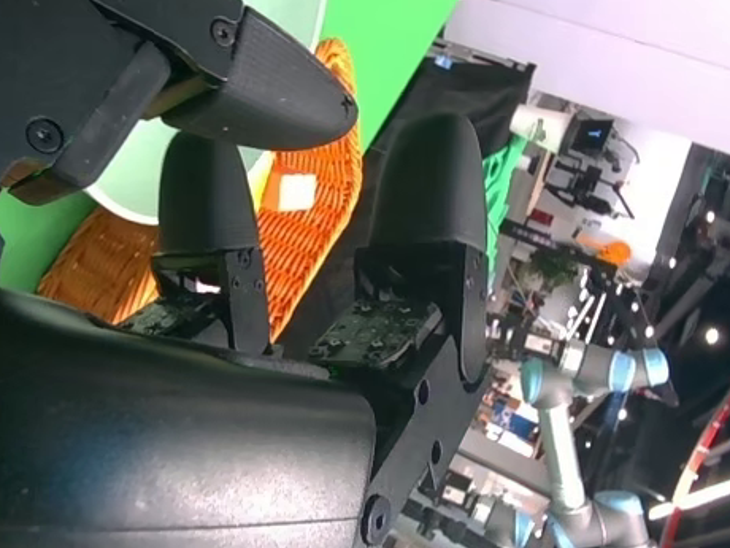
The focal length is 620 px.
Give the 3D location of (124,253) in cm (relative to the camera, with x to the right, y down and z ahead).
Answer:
(-13.4, -1.2, 34.4)

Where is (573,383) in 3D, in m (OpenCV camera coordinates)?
(0.439, 0.231, 1.297)

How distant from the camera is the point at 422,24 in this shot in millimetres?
798

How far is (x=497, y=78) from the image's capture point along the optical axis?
118.1 centimetres

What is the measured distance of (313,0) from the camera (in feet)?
1.180

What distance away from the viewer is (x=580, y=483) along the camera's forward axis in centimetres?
160.1

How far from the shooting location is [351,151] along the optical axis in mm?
538

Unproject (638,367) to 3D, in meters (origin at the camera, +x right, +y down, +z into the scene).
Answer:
(0.549, 0.188, 1.234)

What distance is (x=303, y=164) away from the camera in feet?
1.796

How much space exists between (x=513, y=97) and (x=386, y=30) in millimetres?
543

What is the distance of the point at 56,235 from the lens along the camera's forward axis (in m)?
0.355

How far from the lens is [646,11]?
1.948 meters

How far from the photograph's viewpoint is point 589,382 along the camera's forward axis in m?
1.235
